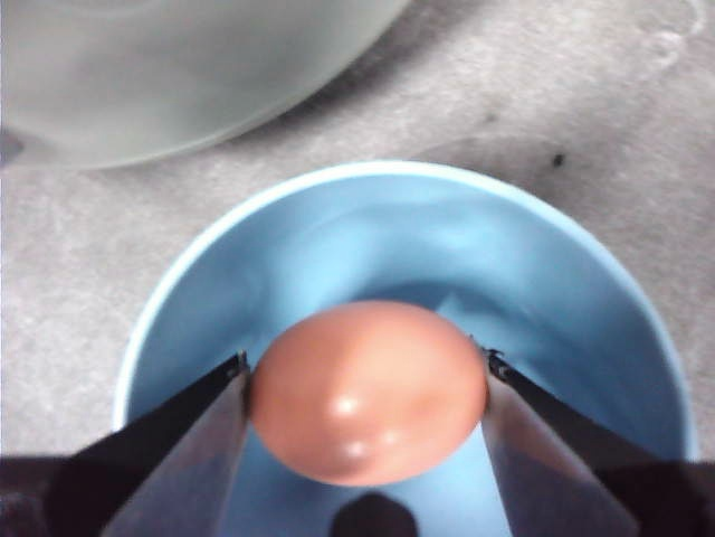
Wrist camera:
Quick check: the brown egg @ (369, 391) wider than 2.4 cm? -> yes
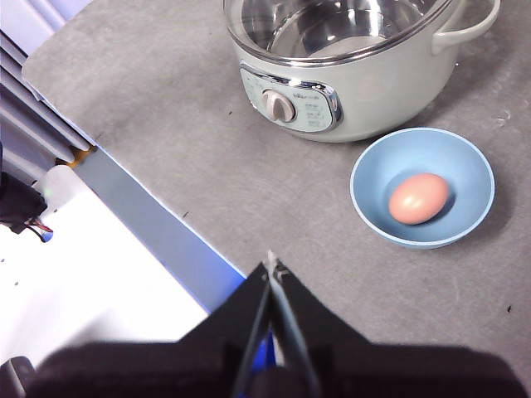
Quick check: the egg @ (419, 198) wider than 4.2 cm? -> yes
